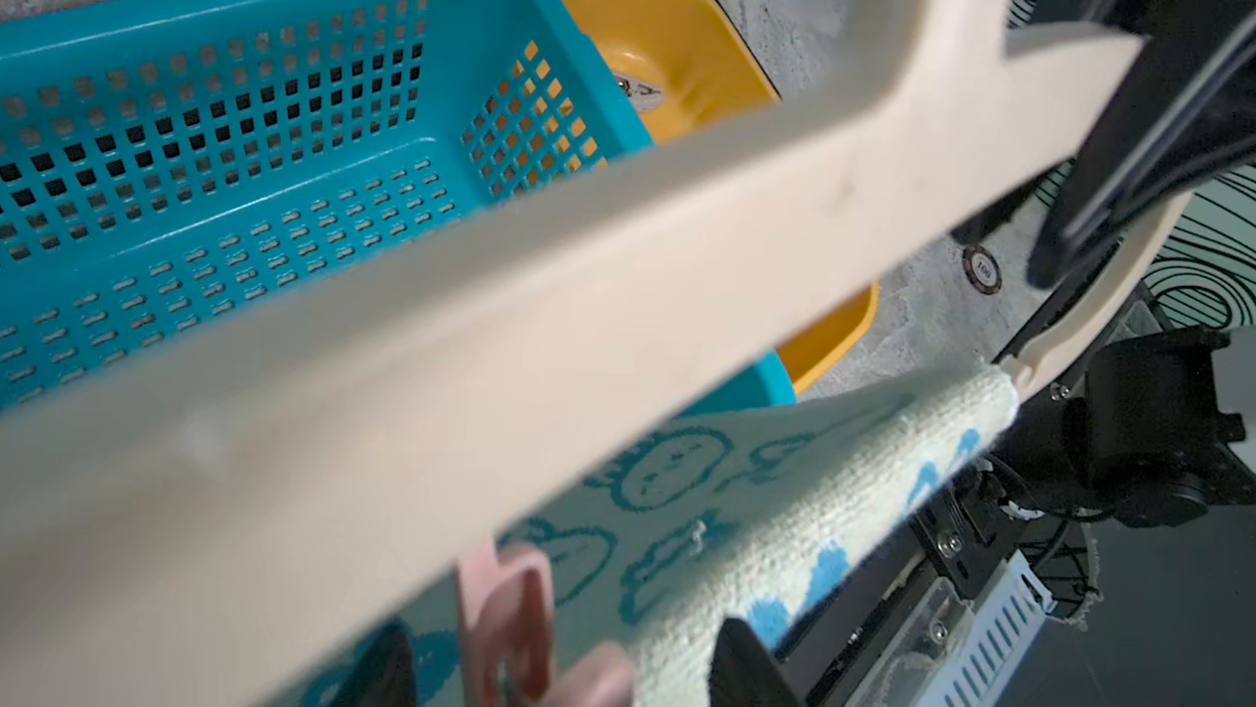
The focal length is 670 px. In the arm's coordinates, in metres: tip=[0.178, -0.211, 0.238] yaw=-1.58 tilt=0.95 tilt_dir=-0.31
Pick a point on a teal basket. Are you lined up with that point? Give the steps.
Teal basket: at (189, 146)
Spot straight below the gripper: (362, 602)
Offset right in the picture ≈ -0.097 m
Offset up in the picture ≈ 0.165 m
Picture right, in the arm's axes = (cos(yaw), sin(yaw)) = (cos(-1.58), sin(-1.58)) = (-0.009, -1.000)
Picture up, in the arm's axes = (-sin(yaw), cos(yaw)) = (1.000, -0.009)
Move = offset right · picture right + offset up · picture up = -0.097 · (-0.009, -1.000) + 0.165 · (1.000, -0.009) = (0.166, 0.096) m
Goal = tip + move = (0.178, -0.211) + (0.166, 0.096) = (0.344, -0.115) m
Distance to move = √(0.166² + 0.096²) = 0.192 m
Lined up (within 0.02 m)? 0.192 ≥ 0.02, so no
